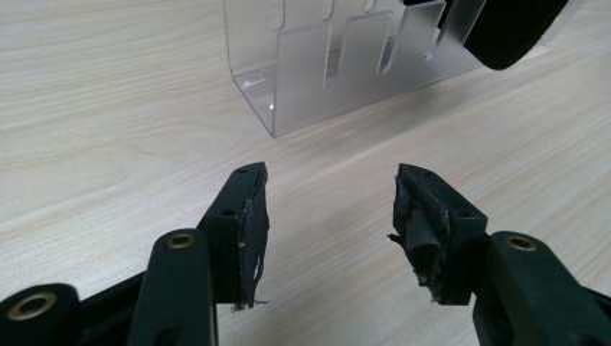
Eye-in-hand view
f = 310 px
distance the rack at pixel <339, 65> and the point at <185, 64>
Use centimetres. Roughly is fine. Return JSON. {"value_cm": 12}
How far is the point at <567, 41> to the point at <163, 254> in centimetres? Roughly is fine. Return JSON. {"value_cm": 41}
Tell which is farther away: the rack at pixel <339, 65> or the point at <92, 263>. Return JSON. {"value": "rack at pixel <339, 65>"}
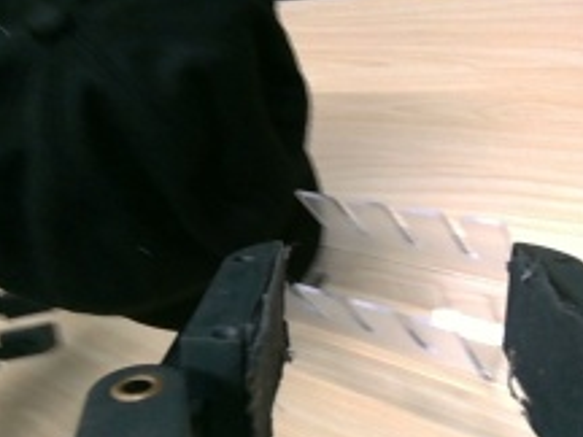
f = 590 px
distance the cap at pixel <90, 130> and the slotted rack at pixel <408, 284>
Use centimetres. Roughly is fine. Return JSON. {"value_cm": 22}
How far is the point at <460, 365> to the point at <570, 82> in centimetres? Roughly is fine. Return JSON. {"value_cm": 24}
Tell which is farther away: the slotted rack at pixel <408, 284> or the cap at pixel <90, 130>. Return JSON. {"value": "slotted rack"}
